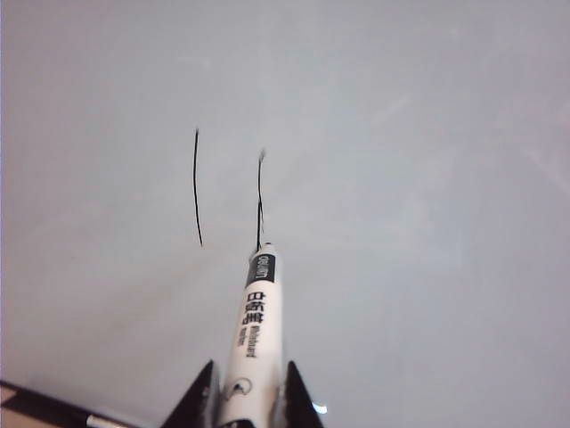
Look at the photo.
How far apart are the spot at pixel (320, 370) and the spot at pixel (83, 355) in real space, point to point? Approximately 36.3 cm.
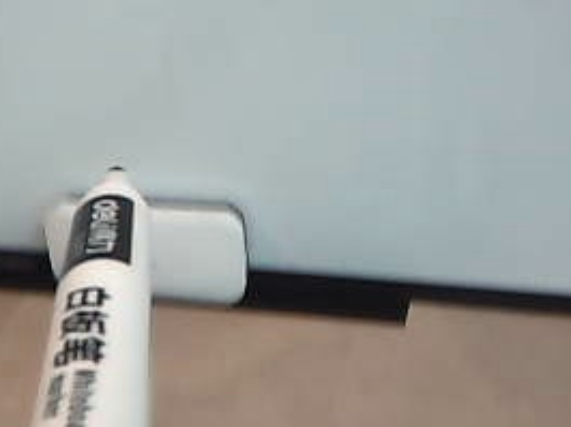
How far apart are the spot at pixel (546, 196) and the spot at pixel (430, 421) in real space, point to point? Approximately 96.9 cm.
